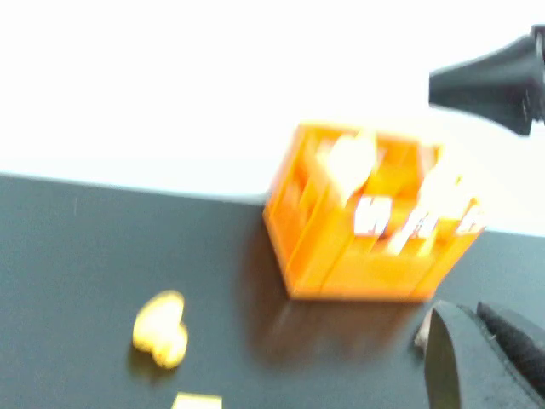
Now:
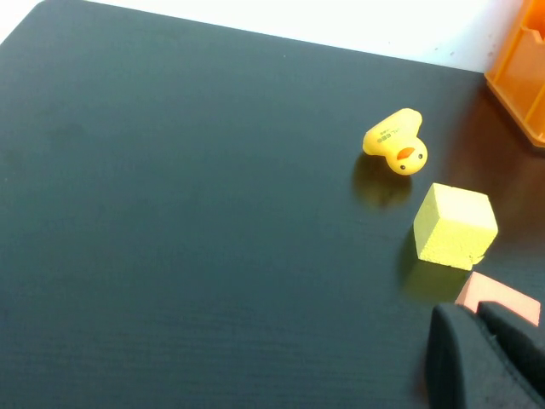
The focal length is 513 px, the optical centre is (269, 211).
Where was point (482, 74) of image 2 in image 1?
[262, 206]
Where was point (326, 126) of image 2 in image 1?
[106, 302]
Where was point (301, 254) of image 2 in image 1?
out of view
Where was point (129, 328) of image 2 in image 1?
out of view
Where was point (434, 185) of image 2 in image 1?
[178, 393]
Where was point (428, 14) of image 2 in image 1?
[213, 163]
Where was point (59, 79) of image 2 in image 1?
out of view
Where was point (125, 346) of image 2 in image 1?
out of view
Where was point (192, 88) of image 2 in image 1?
out of view
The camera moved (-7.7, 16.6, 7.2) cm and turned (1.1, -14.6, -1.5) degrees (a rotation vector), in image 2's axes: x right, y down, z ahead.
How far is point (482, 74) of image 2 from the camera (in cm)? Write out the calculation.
Match in image 1: (262, 206)
Lens distortion: small
Without the rotation = (262, 206) rotated by (-1.1, 14.6, 1.5) degrees = (395, 217)
Disparity in y = 217 − 74 = 143 px
Pixels from centre = 217 − 211 = 6 px
Depth = (focal length × move down − pixels from centre × move ahead) ÷ disparity = (513 × 16.6 − 6 × 7.2) ÷ 143 = (8515.8 − 43.2) ÷ 143 = 8472.6 ÷ 143 = 59.2 cm
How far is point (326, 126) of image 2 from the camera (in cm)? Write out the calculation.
Match in image 1: (106, 302)
Lens distortion: small
Without the rotation = (106, 302) rotated by (-1.1, 14.6, 1.5) degrees = (239, 305)
Disparity in y = 305 − 126 = 179 px
Pixels from centre = 305 − 211 = 94 px
Depth = (focal length × move down − pixels from centre × move ahead) ÷ disparity = (513 × 16.6 − 94 × 7.2) ÷ 179 = (8515.8 − 676.8) ÷ 179 = 7839 ÷ 179 = 43.8 cm
